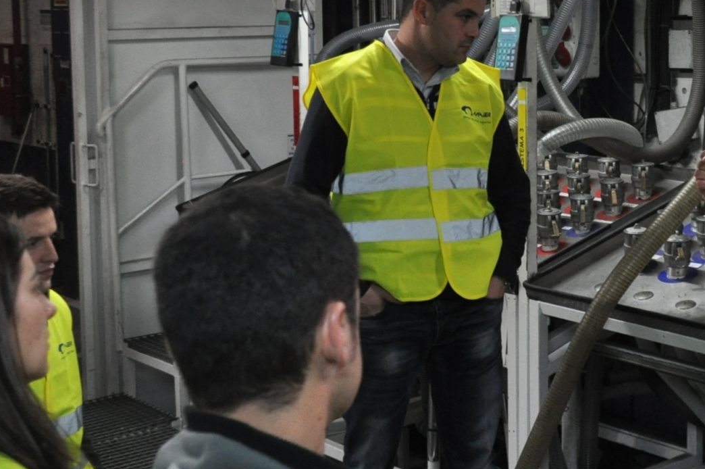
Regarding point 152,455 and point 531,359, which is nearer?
point 531,359

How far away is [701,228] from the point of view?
11.7ft

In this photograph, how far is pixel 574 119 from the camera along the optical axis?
13.6 feet

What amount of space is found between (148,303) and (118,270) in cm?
23

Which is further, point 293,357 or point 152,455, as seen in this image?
point 152,455

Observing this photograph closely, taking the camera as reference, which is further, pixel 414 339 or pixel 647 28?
pixel 647 28

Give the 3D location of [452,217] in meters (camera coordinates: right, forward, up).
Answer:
(0.25, 3.02, 0.04)

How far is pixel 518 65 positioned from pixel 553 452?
1.28m

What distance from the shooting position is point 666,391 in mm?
4115

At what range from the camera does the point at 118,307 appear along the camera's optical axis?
597cm

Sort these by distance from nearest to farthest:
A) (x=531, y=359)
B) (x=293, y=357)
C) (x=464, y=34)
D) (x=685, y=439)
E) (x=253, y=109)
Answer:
(x=293, y=357) → (x=464, y=34) → (x=531, y=359) → (x=685, y=439) → (x=253, y=109)

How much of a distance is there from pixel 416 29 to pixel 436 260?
1.85 feet

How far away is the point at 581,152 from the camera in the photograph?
468 cm

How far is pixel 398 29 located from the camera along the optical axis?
3197mm

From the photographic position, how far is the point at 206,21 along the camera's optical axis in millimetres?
6003

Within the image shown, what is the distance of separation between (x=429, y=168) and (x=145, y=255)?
3.26m

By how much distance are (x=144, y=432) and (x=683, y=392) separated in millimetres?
2559

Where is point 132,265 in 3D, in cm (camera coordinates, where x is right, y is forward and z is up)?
(-101, 600, -14)

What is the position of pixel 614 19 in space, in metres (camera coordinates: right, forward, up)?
(1.05, 4.81, 0.86)

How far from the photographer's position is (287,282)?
1191 millimetres

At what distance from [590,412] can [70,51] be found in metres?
2.99

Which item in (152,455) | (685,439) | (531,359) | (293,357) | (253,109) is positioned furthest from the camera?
(253,109)

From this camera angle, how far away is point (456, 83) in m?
3.07
